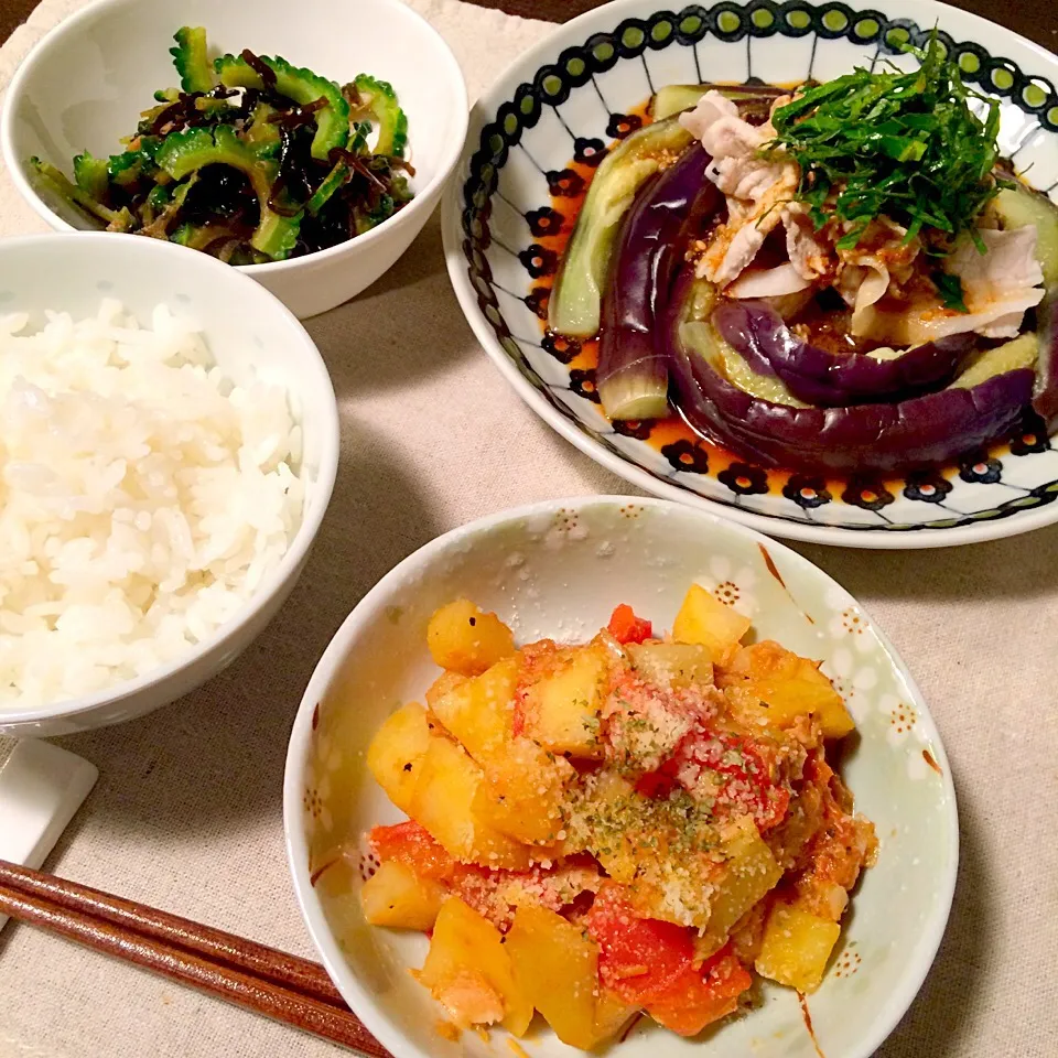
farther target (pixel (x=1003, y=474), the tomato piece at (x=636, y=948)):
pixel (x=1003, y=474)
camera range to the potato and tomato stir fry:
29.2 centimeters
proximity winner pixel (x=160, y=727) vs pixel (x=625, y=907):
pixel (x=625, y=907)
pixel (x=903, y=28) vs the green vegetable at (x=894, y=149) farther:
pixel (x=903, y=28)
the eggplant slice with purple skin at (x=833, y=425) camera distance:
37.5 centimeters
